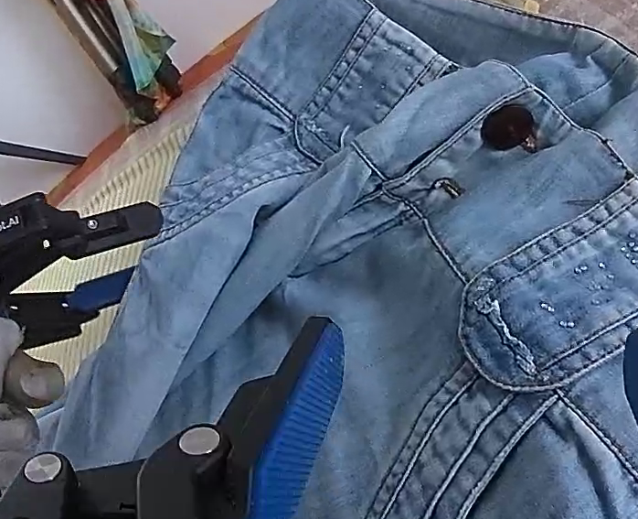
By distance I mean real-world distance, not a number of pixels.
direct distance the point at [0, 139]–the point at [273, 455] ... 0.723 m
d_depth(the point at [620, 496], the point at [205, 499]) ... 0.063 m
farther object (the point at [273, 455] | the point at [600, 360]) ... the point at [600, 360]
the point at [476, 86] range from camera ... 0.240 m
